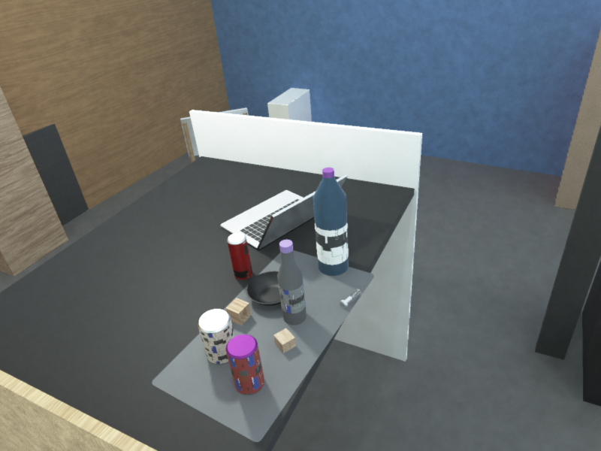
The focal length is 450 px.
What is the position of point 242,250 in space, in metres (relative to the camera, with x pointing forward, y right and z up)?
(1.241, -0.160, -0.069)

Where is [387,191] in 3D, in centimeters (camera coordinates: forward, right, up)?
(165.6, 31.7, 12.5)

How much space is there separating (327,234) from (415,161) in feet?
1.881

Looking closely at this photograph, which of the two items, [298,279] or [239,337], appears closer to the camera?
[239,337]

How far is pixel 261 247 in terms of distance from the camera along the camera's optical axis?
1405 millimetres

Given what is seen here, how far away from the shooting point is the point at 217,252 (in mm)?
1421

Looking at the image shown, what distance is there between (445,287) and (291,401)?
1.830 m

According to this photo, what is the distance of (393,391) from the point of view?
2.035m

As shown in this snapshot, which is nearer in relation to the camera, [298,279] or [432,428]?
[298,279]

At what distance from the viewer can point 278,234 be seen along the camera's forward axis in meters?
1.421

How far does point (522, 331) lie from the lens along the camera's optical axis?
2265 millimetres

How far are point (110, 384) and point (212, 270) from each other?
0.429 meters

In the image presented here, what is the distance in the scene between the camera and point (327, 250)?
1236 mm

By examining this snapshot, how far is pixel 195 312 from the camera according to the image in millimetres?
1204

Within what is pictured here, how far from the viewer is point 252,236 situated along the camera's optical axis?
145.9 centimetres

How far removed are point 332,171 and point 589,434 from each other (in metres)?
1.584

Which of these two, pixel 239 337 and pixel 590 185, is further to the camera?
pixel 590 185
